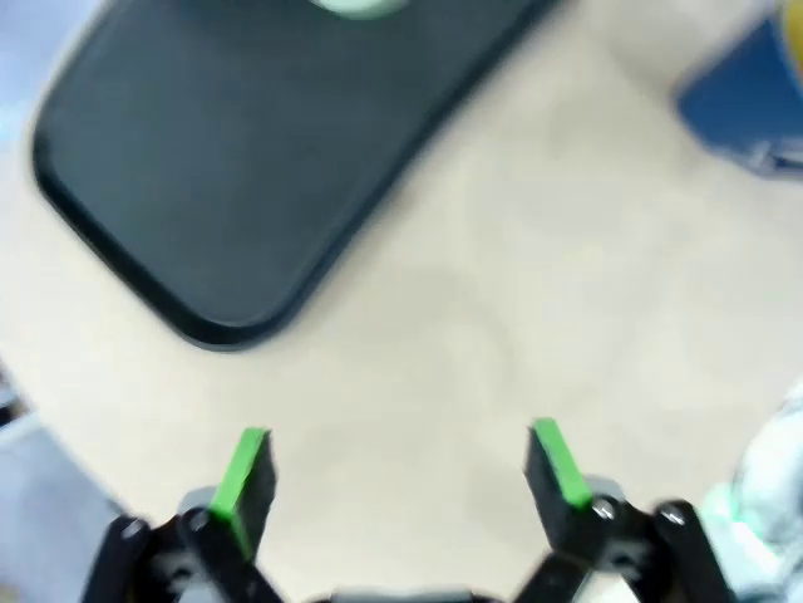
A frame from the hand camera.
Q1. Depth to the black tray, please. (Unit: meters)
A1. 0.242m

